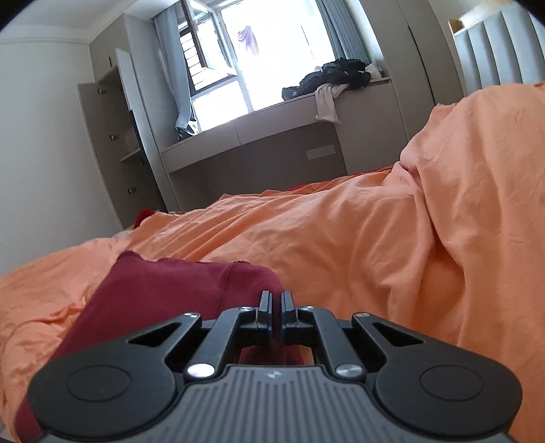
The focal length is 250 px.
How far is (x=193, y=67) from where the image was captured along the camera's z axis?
6.611ft

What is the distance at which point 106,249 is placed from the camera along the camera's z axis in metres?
0.88

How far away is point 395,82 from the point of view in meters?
1.27

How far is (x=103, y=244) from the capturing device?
93.3cm

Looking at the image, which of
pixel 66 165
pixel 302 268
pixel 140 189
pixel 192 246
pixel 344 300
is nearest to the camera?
pixel 344 300

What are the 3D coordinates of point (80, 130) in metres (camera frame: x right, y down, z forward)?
(-1.655, -0.911, 1.534)

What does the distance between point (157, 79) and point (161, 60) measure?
0.955 ft

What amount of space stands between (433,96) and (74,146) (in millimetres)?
2699

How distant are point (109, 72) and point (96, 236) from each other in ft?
4.95

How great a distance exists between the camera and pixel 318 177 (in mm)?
2161

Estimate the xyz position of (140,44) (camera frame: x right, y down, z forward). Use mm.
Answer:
(-1242, -1771, 1562)

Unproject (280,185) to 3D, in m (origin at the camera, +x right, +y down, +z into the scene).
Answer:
(0.048, -0.466, 2.269)

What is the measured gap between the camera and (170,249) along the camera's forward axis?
0.54 meters

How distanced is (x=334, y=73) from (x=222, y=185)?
1.47 m

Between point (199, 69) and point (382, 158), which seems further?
point (199, 69)

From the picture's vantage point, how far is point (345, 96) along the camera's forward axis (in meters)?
1.39

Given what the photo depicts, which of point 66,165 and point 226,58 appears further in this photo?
point 226,58

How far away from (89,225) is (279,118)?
5.467 ft

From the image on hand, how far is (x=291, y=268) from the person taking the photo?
0.904 feet

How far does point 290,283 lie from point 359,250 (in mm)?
83

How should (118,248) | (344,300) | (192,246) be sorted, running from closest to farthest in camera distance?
(344,300) < (192,246) < (118,248)

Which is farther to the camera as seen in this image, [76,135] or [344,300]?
[76,135]

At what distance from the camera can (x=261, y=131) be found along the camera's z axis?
5.365 feet
